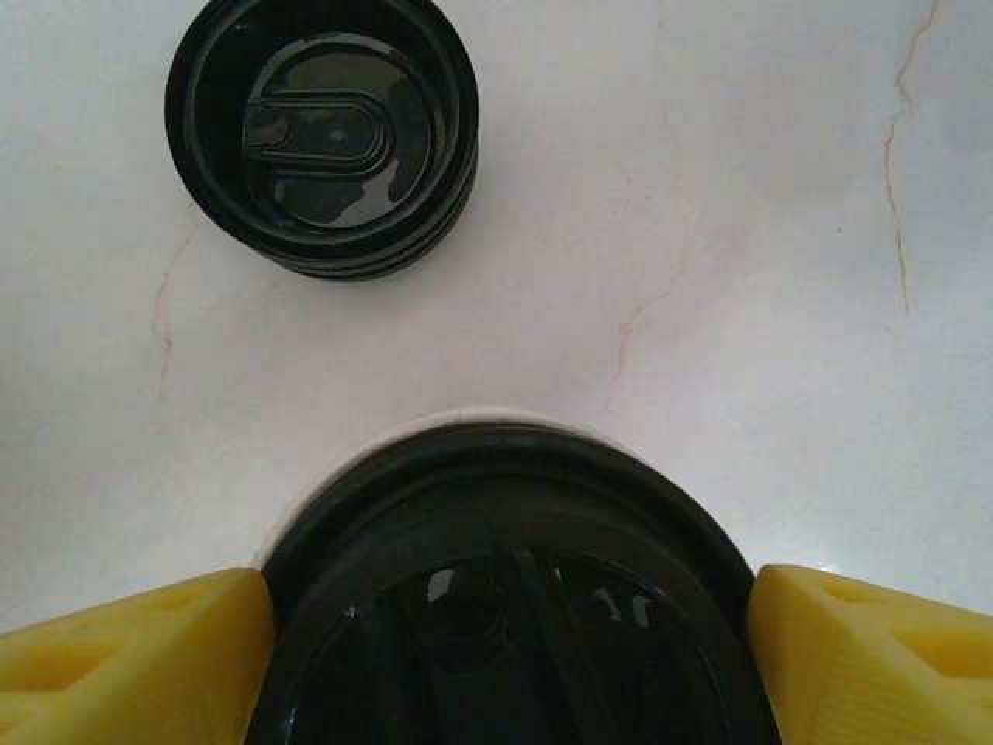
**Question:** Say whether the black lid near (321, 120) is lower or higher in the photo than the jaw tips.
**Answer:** In the photo, the black lid near (321, 120) appears higher than the jaw tips.

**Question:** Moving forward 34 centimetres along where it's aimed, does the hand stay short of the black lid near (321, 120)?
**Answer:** no

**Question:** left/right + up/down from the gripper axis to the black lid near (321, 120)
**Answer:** Shift 58 millimetres to the left and 60 millimetres up.

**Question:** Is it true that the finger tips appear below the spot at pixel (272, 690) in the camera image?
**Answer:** No.

